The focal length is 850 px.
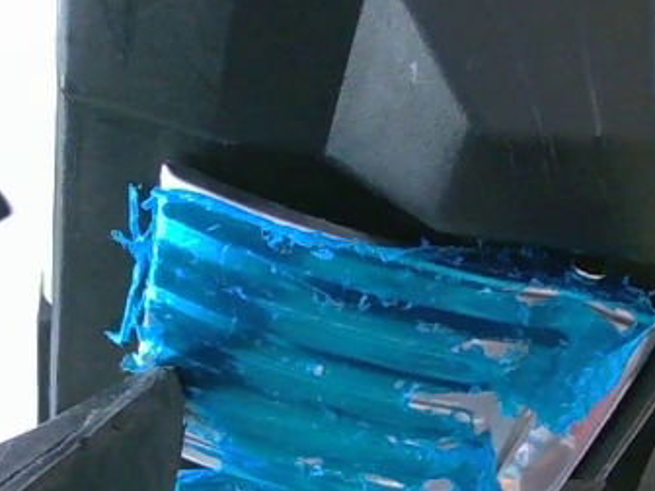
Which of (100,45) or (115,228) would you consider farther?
(115,228)

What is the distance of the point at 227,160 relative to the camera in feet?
0.447

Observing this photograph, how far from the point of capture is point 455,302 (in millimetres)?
134

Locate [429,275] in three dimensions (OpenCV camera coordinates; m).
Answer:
(0.016, 0.005, 0.132)

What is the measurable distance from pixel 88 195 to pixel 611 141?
8.4 centimetres

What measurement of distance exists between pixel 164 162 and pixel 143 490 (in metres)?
0.050

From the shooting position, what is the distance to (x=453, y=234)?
0.126 meters

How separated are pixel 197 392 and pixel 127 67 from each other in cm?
5.6

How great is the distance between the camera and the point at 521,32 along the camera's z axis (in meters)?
0.113

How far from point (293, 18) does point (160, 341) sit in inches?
2.34

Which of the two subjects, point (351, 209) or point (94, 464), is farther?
point (351, 209)

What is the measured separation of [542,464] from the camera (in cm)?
15.0

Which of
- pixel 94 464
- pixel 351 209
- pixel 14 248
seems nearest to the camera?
pixel 94 464

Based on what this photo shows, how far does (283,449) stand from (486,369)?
38 mm

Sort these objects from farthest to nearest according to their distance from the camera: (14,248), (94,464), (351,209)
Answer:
(14,248) → (351,209) → (94,464)

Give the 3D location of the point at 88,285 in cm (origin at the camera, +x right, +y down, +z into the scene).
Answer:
(-4.2, 0.7, 15.7)

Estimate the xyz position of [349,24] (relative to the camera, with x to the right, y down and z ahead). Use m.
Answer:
(0.003, -0.031, 0.120)

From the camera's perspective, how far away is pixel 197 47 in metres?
0.125

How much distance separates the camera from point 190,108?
0.131 metres

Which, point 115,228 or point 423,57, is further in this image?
point 115,228

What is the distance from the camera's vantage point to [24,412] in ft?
2.492

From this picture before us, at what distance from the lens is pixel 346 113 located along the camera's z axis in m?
0.127
